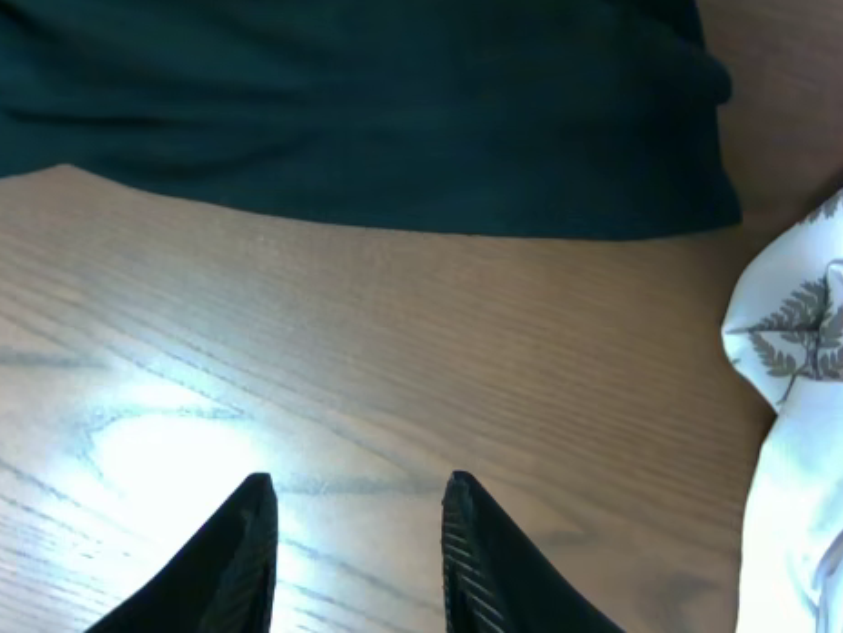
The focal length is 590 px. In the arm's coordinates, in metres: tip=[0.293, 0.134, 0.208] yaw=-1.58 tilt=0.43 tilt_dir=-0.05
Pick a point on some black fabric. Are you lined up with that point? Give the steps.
Black fabric: at (480, 106)
Where the gripper would land: (355, 369)
Offset right in the image ≈ 0.065 m
Offset up in the image ≈ 0.138 m
Image right, in the arm's axes = (cos(yaw), sin(yaw)) = (cos(-1.58), sin(-1.58)) = (-0.009, -1.000)
Image up, in the arm's axes = (-sin(yaw), cos(yaw)) = (1.000, -0.009)
Move = offset right · image right + offset up · image up = 0.065 · (-0.009, -1.000) + 0.138 · (1.000, -0.009) = (0.137, -0.066) m
Target = tip + move = (0.293, 0.134) + (0.137, -0.066) = (0.430, 0.068) m
Length of the move = √(0.137² + (-0.066)²) = 0.152 m
Lined up (within 0.02 m)? 0.152 ≥ 0.02, so no
